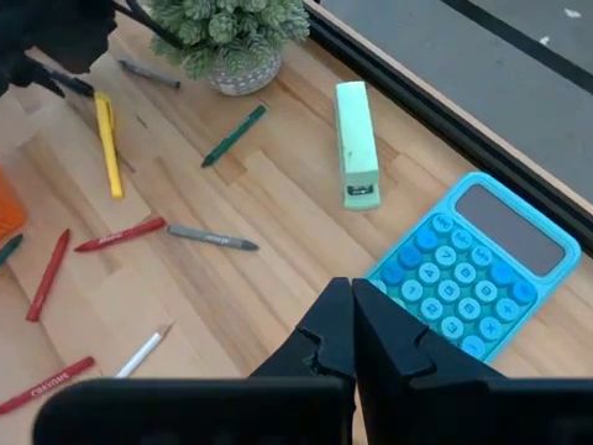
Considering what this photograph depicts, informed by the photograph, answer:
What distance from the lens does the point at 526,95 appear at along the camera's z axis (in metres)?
1.360

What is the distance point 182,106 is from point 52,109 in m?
0.155

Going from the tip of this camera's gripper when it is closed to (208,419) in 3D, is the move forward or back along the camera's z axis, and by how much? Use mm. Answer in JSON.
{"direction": "back", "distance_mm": 73}

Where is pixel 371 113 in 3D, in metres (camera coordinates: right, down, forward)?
(0.076, -0.111, 0.404)

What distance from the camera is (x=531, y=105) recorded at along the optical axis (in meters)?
1.342

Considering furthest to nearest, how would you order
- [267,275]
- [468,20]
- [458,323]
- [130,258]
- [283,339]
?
[468,20] > [130,258] > [267,275] > [283,339] > [458,323]

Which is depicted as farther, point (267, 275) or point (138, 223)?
point (138, 223)

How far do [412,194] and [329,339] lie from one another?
313 mm

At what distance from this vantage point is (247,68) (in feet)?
1.264

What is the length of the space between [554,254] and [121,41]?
1.693 ft

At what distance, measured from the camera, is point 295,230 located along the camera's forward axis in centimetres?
36.5

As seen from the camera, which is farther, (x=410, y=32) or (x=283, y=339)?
(x=410, y=32)

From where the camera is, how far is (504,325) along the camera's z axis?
0.951ft

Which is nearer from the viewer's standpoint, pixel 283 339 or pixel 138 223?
pixel 283 339

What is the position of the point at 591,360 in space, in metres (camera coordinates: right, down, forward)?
(0.223, 0.104, 0.289)

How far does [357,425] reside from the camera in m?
0.296

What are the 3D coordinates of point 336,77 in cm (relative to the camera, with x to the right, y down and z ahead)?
(4.3, -15.5, 42.7)

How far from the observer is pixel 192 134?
0.423 meters

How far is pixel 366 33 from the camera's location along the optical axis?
1574mm

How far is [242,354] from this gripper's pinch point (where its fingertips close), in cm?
24.5

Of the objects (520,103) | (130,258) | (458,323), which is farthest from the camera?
(520,103)

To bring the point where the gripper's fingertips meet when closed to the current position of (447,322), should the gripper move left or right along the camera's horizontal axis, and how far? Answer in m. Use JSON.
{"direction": "right", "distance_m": 0.097}

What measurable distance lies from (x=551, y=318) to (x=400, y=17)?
5.165 ft

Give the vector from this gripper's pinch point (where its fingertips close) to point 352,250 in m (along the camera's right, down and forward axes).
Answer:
(0.034, 0.005, 0.242)

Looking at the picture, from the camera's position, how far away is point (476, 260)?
0.304 m

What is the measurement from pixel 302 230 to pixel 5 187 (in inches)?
11.77

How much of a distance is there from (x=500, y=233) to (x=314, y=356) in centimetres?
29.9
